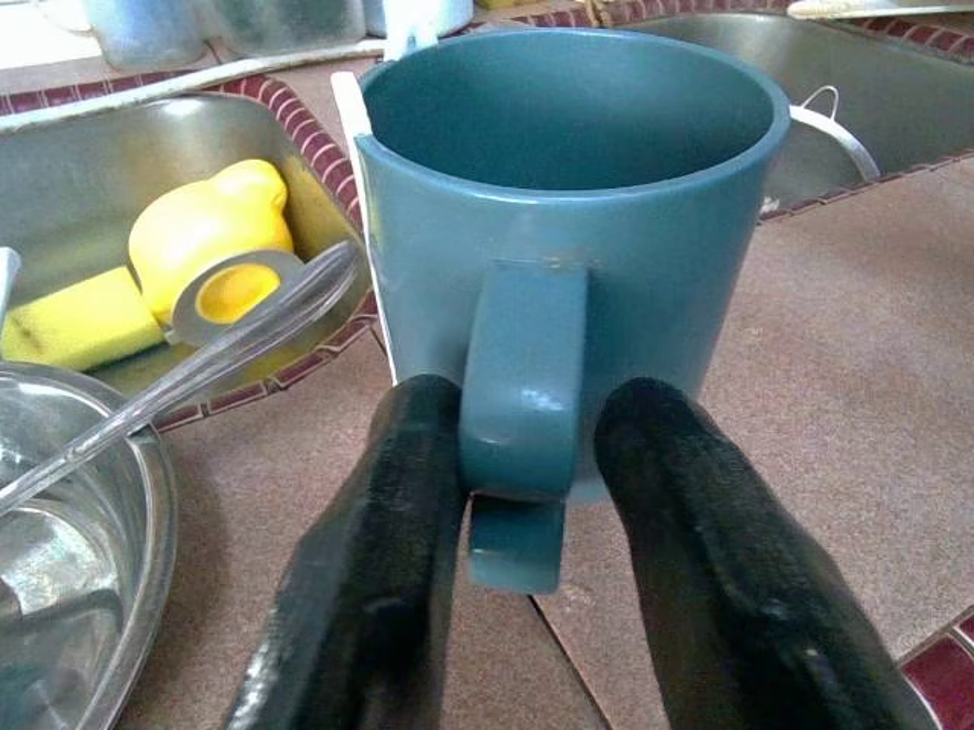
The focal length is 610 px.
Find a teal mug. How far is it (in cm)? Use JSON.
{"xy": [509, 282], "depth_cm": 9.0}
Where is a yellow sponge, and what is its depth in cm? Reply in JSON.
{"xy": [93, 323], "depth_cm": 42.1}
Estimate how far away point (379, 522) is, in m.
0.065
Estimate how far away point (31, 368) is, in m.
0.161
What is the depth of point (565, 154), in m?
0.159
